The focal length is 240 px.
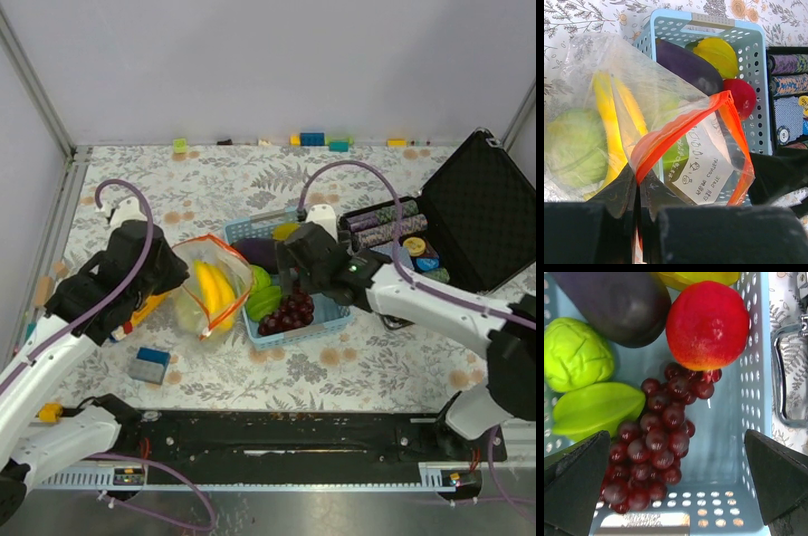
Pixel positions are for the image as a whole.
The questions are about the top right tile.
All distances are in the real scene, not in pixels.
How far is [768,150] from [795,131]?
0.168 m

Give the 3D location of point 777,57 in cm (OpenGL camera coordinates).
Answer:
(19.3, 14.4, -48.9)

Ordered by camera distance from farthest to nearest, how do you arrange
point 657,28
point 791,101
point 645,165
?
point 791,101
point 657,28
point 645,165

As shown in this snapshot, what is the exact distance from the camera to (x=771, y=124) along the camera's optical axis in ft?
1.614

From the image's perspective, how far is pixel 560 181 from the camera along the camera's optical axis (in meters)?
0.283

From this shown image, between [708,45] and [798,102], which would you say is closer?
[708,45]

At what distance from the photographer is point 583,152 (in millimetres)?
259

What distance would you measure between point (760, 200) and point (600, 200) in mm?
239

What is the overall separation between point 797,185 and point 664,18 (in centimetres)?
24.9

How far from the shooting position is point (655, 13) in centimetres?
30.1

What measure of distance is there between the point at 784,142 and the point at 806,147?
0.174ft

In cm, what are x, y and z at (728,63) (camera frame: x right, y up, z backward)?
(8.7, 11.6, -41.9)

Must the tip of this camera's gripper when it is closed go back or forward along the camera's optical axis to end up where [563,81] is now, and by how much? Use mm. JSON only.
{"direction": "forward", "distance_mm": 169}

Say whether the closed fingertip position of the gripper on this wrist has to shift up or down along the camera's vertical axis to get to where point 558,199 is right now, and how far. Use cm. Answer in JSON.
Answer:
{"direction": "down", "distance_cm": 7.5}

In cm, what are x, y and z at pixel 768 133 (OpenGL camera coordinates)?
(15.0, -0.2, -41.5)

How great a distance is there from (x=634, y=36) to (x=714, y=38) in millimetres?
132

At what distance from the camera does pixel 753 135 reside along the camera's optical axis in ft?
1.439

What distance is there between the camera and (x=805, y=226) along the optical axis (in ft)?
2.016

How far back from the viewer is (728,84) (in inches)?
15.79

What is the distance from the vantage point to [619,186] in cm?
9.6

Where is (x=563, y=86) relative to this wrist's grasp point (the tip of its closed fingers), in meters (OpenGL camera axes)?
(-0.135, 0.085, -0.168)

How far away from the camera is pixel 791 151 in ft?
1.171

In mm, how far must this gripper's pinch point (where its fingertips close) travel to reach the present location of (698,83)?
234

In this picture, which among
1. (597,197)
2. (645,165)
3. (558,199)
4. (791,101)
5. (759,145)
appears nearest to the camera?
(597,197)

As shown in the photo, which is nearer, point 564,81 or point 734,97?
point 564,81

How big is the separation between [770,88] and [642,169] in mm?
450

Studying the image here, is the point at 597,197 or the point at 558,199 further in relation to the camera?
the point at 558,199
